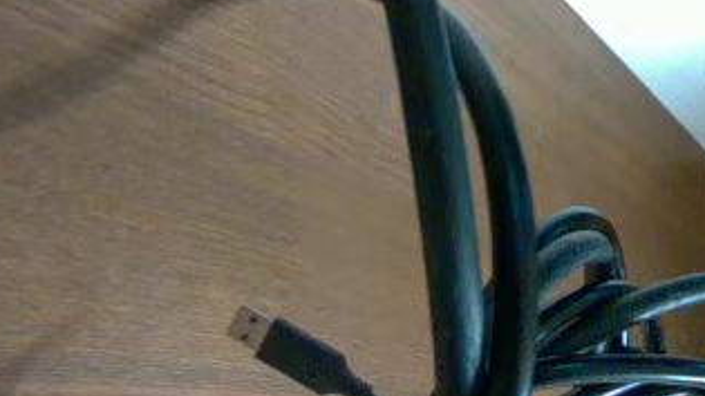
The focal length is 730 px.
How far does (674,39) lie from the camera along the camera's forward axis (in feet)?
2.381

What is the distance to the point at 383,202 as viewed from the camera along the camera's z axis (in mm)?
437

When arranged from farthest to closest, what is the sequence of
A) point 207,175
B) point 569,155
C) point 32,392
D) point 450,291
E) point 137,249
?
point 569,155, point 207,175, point 137,249, point 32,392, point 450,291

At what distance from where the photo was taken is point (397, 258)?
43.8cm

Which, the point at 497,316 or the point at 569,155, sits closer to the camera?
the point at 497,316

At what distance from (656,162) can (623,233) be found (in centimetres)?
15.4

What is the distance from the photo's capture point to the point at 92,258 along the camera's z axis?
0.300 m

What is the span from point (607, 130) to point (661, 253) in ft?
0.581

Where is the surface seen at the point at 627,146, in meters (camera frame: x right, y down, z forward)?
(0.292, -0.055, 0.752)

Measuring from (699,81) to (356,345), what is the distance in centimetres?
59.9

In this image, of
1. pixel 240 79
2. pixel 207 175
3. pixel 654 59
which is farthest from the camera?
pixel 654 59

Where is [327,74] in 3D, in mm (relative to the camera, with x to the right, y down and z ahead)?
(-12, -67, 419)

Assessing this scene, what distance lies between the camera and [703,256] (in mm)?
908

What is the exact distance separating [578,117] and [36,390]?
1.734 feet

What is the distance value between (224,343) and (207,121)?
0.337ft

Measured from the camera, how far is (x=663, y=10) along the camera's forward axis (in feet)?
2.223

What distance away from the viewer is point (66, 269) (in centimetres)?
29.1

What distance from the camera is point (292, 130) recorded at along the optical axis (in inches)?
15.45

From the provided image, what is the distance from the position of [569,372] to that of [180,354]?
0.240m

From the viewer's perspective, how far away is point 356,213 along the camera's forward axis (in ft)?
1.374

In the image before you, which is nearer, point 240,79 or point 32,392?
point 32,392

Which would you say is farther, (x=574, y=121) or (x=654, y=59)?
(x=654, y=59)

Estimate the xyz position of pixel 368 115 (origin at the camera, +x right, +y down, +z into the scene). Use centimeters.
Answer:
(1.1, -4.8, 44.0)
